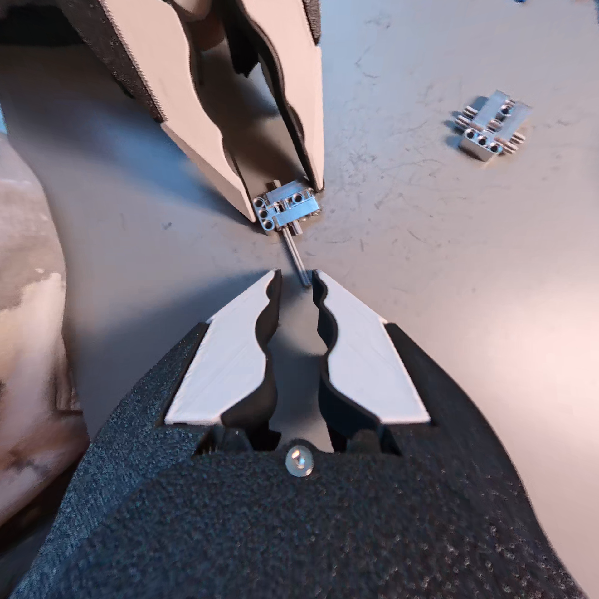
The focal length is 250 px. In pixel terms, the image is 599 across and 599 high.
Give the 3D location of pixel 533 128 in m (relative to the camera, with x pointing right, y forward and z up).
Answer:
(0.145, 0.156, 0.106)

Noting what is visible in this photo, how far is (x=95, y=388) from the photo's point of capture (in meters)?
0.16

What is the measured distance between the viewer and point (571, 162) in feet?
0.49

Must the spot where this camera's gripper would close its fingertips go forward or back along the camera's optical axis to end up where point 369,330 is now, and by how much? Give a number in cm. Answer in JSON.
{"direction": "back", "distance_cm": 6.0}

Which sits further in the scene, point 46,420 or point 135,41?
point 46,420

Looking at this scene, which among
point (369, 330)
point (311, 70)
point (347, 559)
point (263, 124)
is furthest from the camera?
point (263, 124)

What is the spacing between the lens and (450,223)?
153mm

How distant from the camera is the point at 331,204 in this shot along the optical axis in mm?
161

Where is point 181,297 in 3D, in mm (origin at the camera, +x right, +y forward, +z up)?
(-76, 161, 1)

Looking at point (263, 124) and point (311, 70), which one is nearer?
point (311, 70)

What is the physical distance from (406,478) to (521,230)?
0.17 metres

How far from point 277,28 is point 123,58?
0.07 meters

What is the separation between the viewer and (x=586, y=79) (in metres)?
0.16

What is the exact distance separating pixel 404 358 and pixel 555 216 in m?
0.15

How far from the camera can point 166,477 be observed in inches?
1.94

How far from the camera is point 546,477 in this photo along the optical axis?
0.13 meters

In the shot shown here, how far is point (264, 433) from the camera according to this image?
146 millimetres

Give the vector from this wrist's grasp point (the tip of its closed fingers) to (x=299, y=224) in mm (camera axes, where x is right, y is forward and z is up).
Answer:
(0, 8, 34)

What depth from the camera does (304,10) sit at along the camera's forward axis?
4.26 inches

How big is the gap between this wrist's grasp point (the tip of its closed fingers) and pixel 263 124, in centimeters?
11.0

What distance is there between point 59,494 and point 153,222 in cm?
19.3

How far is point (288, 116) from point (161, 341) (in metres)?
0.15

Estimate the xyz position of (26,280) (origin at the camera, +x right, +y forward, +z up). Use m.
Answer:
(-0.155, 0.142, 0.011)

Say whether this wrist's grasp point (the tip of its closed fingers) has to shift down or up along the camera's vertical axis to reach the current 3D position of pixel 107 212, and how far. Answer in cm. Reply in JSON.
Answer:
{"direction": "up", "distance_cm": 4.6}

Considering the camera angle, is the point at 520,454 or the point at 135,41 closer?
the point at 135,41

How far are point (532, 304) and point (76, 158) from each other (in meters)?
0.31

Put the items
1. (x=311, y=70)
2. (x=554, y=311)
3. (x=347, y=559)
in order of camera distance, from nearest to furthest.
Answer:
(x=347, y=559)
(x=311, y=70)
(x=554, y=311)
